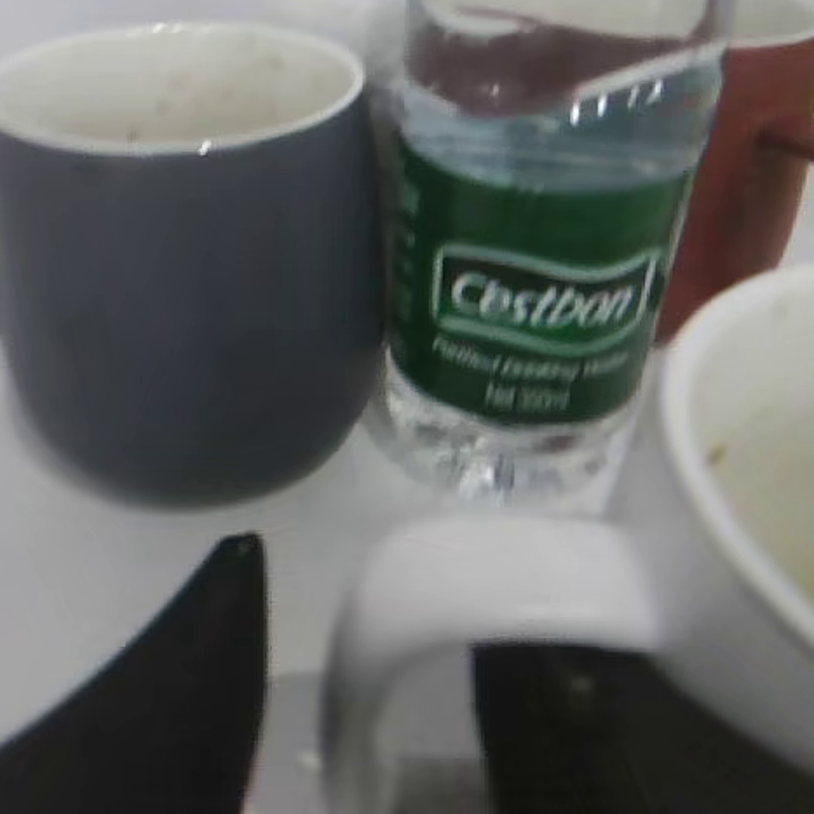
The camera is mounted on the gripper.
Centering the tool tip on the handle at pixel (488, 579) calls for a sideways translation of 0.6 in to the right.
